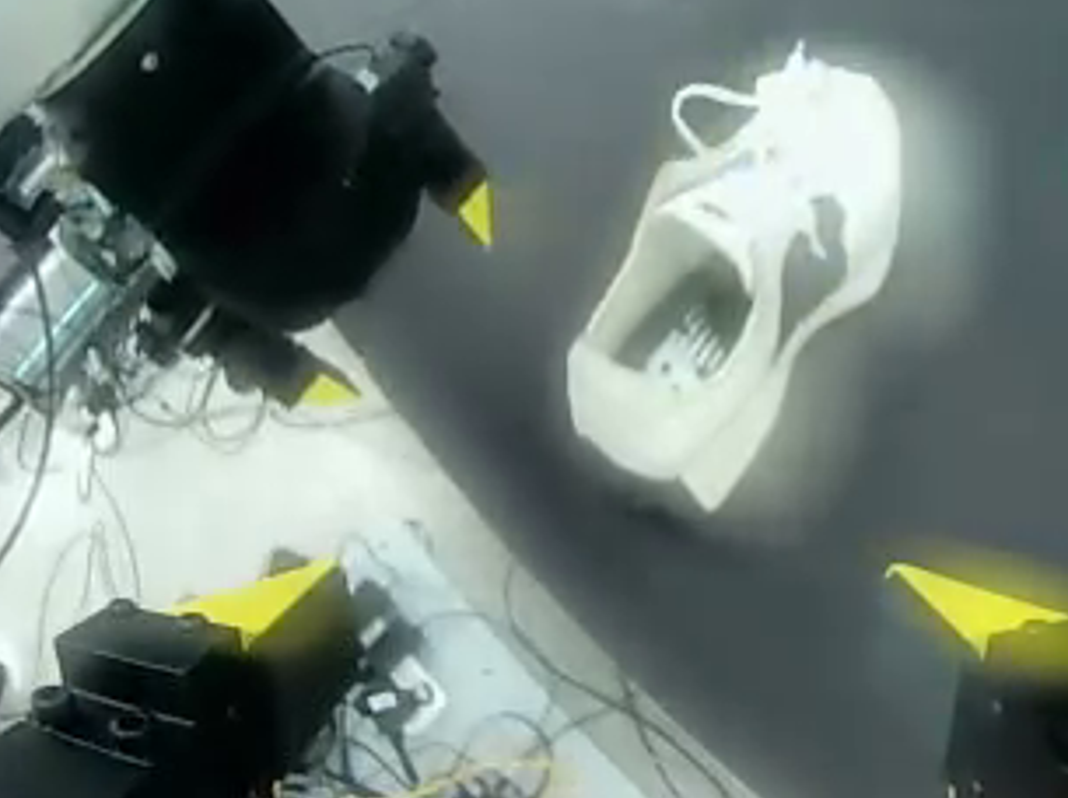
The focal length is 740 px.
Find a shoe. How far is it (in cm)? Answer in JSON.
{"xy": [768, 229], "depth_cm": 33.3}
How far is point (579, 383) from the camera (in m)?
0.32
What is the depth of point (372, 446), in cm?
133.5
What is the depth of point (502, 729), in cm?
91.1
